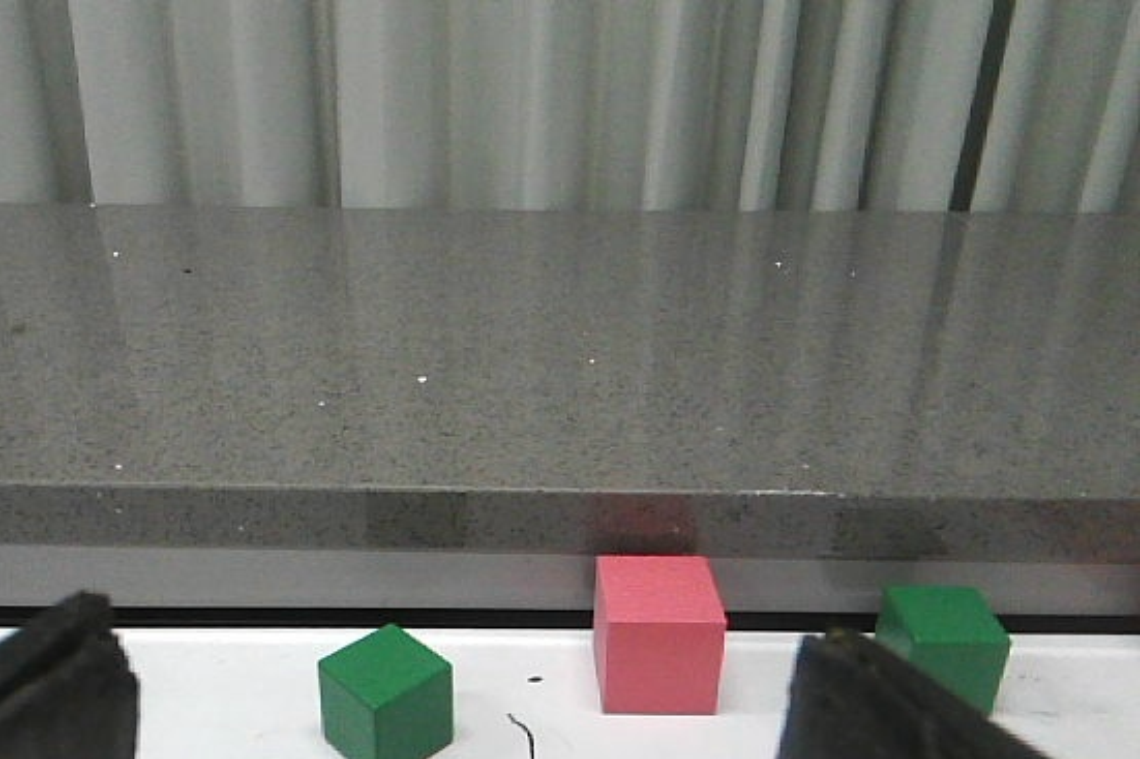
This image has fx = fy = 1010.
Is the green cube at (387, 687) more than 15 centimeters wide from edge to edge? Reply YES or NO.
NO
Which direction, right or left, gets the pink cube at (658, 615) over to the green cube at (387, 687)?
Left
